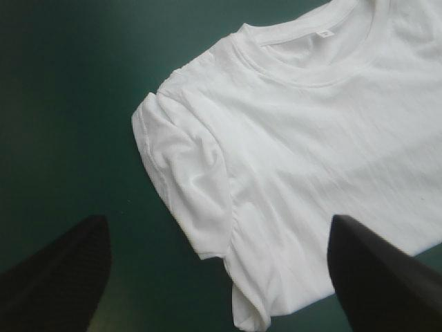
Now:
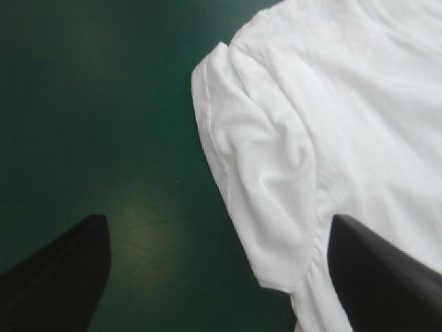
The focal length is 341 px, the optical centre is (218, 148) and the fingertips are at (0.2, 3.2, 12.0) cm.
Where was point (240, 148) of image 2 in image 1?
[172, 159]
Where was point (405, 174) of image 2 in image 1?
[284, 162]
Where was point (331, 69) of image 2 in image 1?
[227, 101]
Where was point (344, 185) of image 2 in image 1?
[245, 173]
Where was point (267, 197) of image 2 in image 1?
[196, 190]
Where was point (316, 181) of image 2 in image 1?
[227, 172]
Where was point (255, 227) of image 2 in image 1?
[190, 214]
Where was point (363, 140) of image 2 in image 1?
[254, 143]
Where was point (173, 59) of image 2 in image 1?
[116, 111]
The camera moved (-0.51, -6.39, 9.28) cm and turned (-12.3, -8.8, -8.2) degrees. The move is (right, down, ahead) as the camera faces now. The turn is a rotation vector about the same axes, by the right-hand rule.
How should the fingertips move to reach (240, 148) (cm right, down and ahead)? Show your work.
In image 1: (172, 159)
Lens distortion: small
With the camera's turn undone = (172, 159) rotated by (12.3, 8.8, 8.2) degrees = (229, 82)
Shift in y = 82 - 148 = -66 px
Pixels from centre = 82 - 148 = -66 px
Depth = (focal length × move down - pixels from centre × move ahead) / shift = (341 × (-6.39) - (-66) × 9.28) / (-66) = (-2178.99 - (-612.48)) / (-66) = -1566.51 / (-66) = 23.7 cm
Right of the camera = (x - centre x) × depth / focal length = (240 - 218) × 23.7 / 341 = 1.5 cm
Down from the camera = (y - centre y) × depth / focal length = (148 - 148) × 23.7 / 341 = 0.0 cm
Offset = (right, down, depth) - fingertips = (1.5, 0.0, 23.7) - (0.2, 3.2, 12.0) = (1.3, -3.2, 11.7) cm
If I closed now, would that point be between the fingertips? no
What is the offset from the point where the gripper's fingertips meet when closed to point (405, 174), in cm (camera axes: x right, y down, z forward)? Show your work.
In image 1: (284, 162)
Lens distortion: small
With the camera's turn undone = (284, 162) rotated by (12.3, 8.8, 8.2) degrees = (344, 101)
Shift in y = 101 - 174 = -73 px
Pixels from centre = 101 - 148 = -47 px
Depth = (focal length × move down - pixels from centre × move ahead) / shift = (341 × (-6.39) - (-47) × 9.28) / (-73) = (-2178.99 - (-436.16)) / (-73) = -1742.83 / (-73) = 23.9 cm
Right of the camera ≈ 13.0 cm
Down from the camera ≈ 1.8 cm
Offset = (right, down, depth) - fingertips = (13.0, 1.8, 23.9) - (0.2, 3.2, 12.0) = (12.8, -1.4, 11.9) cm
If I closed now, would that point be between the fingertips? no
